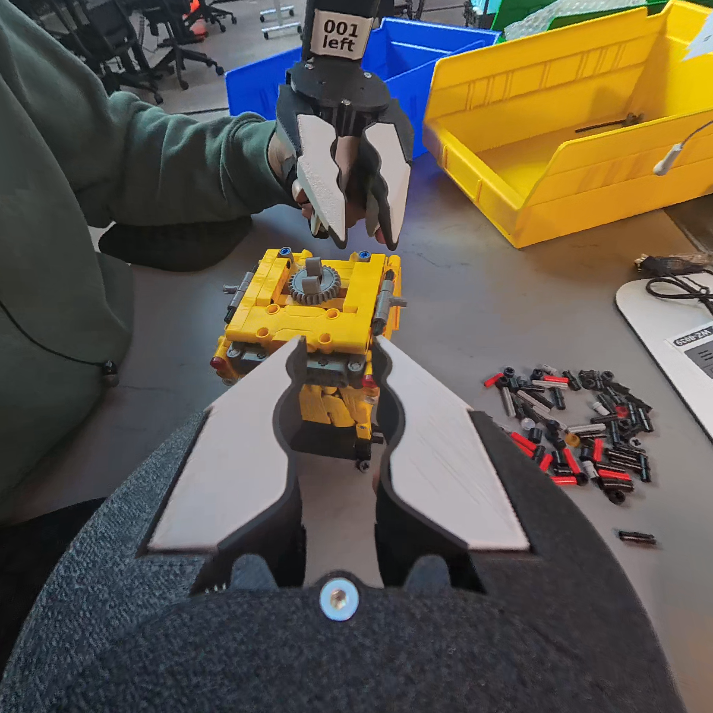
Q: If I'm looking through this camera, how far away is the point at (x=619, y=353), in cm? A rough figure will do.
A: 27 cm.
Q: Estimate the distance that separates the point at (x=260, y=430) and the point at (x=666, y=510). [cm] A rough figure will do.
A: 24 cm.
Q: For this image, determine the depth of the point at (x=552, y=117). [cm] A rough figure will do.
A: 47 cm.
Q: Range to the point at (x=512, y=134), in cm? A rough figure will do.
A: 47 cm.
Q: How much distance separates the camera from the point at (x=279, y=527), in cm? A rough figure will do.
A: 7 cm.
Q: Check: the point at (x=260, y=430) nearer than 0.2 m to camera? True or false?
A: True.
